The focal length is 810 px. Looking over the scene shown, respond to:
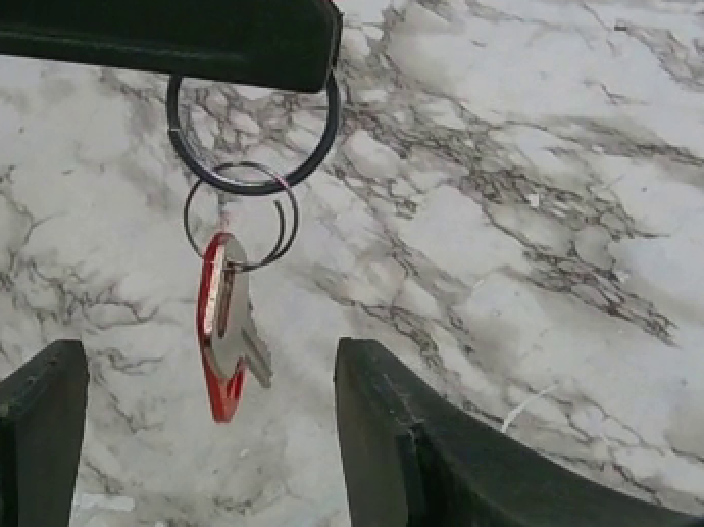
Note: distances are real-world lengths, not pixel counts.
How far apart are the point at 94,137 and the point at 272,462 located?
230mm

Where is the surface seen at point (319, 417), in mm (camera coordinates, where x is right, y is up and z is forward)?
(-13, -60, 317)

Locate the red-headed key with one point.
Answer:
[231, 344]

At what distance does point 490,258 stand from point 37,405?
11.07 inches

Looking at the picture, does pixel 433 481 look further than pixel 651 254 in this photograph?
No

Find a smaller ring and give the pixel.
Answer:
[241, 215]

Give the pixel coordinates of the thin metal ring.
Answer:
(254, 129)

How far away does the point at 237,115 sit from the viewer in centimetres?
44.3

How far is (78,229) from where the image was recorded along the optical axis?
1.290 ft

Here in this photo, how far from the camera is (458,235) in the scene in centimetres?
37.4

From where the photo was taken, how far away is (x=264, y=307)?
1.161 feet

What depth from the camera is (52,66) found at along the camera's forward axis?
49.1cm

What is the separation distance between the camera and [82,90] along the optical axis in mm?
471

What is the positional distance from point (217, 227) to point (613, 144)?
0.645 ft

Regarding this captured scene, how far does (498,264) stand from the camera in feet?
1.19

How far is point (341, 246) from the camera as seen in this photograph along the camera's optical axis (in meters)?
0.37

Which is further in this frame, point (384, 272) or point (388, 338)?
point (384, 272)

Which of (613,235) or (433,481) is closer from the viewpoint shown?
(433,481)

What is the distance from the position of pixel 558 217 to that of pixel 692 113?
100 millimetres

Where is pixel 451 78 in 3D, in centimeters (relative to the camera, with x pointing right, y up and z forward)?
(5.4, 10.1, 45.0)
